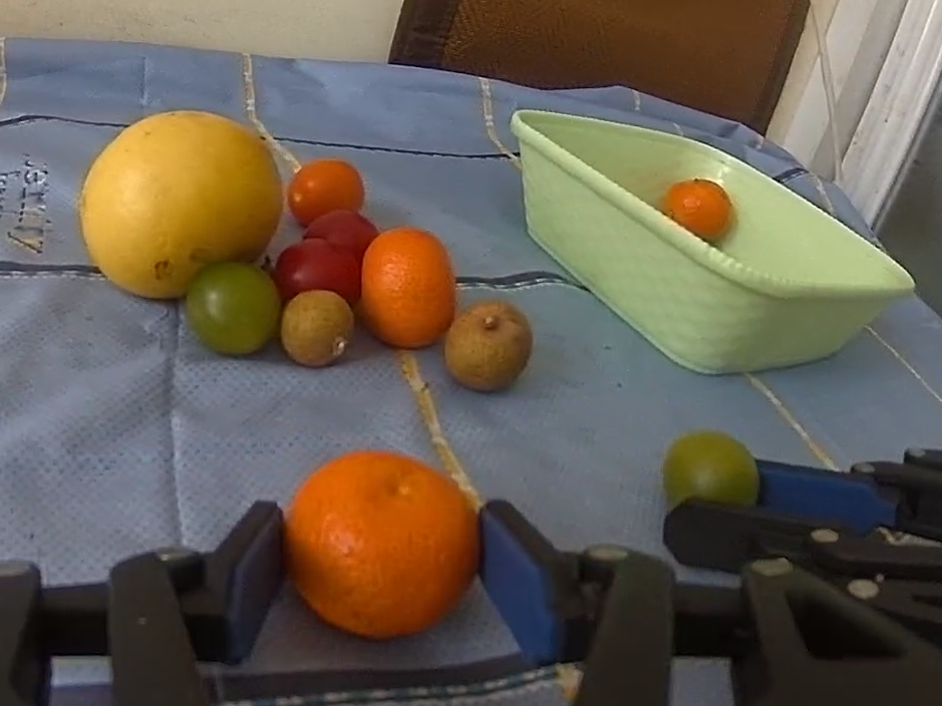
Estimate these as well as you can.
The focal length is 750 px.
> In a re-render with exponential distance fog, which would show stronger contrast, the big yellow grapefruit at (181,204) or the orange at (381,545)?
The orange
> If an editor dragged the two together until they overlapped, respecting occlusion by depth, which of the big yellow grapefruit at (181,204) or the orange at (381,545) would stay fully visible?
The orange
> Viewed upside down, would the big yellow grapefruit at (181,204) look higher in the photo than the orange at (381,545)?
No
> Looking at a transparency of this image from the side where it reads correctly, is the big yellow grapefruit at (181,204) to the left or right?
Left
> If the image were rotated 180 degrees, which side of the big yellow grapefruit at (181,204) would the orange at (381,545) be on, left or right?
Left
> If you kept only the pixel columns with index below width / 2, would the part of the pale green basket at (755,299) still be visible?
No
